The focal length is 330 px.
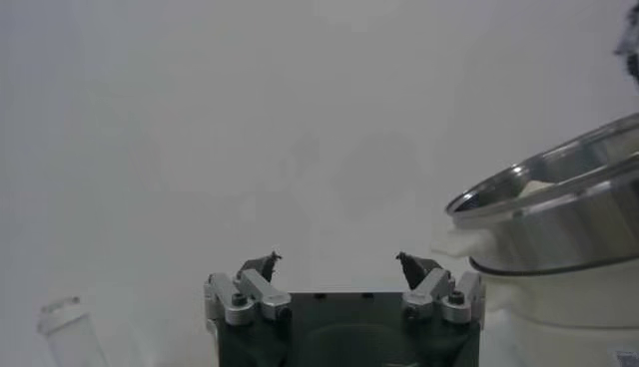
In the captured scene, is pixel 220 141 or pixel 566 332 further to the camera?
pixel 220 141

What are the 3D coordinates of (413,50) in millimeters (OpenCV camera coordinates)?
(196, -283, 689)

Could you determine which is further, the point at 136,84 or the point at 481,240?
the point at 136,84

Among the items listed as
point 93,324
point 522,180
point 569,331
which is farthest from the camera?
point 93,324

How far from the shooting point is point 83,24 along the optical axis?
2.037ft

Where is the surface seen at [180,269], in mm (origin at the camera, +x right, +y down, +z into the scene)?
(-278, 168, 646)

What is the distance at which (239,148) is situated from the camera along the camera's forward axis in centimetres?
65.2

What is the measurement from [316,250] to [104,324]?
439mm

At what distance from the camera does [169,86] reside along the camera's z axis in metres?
0.639

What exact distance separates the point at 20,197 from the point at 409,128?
770mm

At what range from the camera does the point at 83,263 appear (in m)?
0.631

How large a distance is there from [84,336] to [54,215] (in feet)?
0.768

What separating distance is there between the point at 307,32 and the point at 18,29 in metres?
0.539

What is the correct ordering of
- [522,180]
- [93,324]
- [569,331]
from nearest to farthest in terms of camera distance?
[569,331]
[522,180]
[93,324]

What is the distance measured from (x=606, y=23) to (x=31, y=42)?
3.843ft

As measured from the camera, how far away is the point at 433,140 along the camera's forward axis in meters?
0.686

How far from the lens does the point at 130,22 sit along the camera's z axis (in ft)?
2.065

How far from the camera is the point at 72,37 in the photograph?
620 mm

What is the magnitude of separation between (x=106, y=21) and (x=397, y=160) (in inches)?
24.84

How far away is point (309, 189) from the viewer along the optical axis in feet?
2.171

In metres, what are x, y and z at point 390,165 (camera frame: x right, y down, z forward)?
(0.143, -0.041, 0.675)

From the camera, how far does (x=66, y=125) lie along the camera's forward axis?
623mm

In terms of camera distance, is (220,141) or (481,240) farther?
(220,141)
